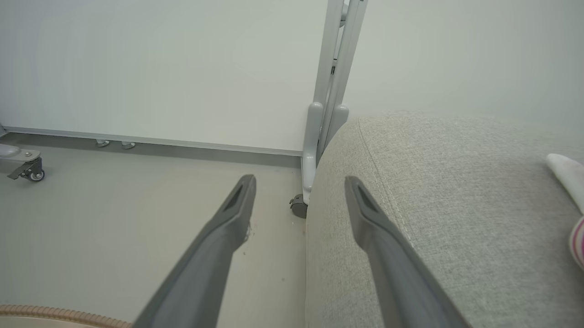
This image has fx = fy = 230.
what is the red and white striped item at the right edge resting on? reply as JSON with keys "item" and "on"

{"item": "red and white striped item", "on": "grey fabric-covered surface"}

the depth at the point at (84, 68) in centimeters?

54

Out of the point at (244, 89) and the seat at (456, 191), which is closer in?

seat at (456, 191)

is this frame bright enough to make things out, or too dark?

It's bright enough, with soft, even light across the scene.

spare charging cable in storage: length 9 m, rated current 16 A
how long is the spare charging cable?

The spare charging cable is 9 m long.

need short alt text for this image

Gripper beside grey upholstery and white wheeled boards

